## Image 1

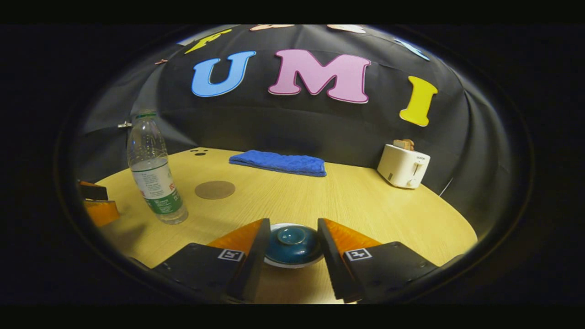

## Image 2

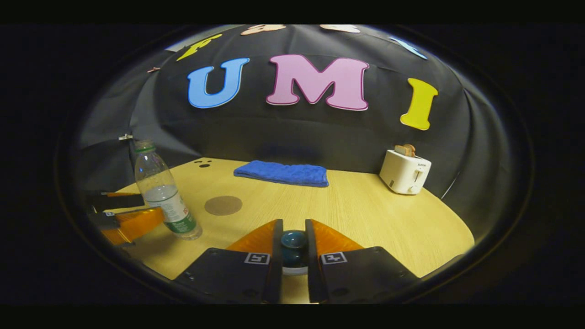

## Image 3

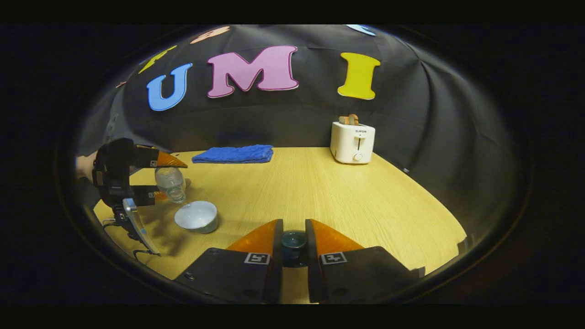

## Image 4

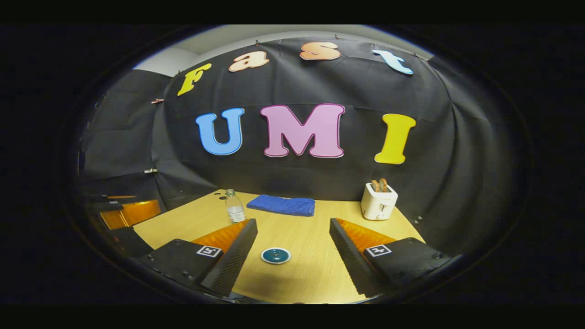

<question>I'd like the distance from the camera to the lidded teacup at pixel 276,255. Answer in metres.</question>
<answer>around 0.40m</answer>
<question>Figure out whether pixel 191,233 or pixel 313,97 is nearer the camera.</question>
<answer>pixel 191,233</answer>
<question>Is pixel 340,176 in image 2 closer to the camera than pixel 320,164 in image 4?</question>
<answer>yes</answer>
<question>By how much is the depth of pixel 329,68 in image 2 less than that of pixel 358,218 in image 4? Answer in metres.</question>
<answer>0.20m</answer>
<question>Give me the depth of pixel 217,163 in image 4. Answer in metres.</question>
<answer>around 0.85m</answer>
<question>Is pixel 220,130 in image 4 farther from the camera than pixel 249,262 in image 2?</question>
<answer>yes</answer>
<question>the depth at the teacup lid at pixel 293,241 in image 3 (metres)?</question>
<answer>around 0.11m</answer>
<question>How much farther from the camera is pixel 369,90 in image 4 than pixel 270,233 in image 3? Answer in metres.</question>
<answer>0.43m</answer>
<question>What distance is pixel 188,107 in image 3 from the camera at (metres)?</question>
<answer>around 0.53m</answer>
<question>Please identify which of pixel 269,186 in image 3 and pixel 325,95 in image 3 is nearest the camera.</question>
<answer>pixel 269,186 in image 3</answer>
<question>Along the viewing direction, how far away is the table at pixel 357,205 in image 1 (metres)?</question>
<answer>around 0.32m</answer>
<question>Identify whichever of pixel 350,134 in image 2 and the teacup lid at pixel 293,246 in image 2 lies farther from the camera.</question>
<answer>pixel 350,134 in image 2</answer>
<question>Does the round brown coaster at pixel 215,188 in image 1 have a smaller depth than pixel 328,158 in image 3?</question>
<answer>yes</answer>
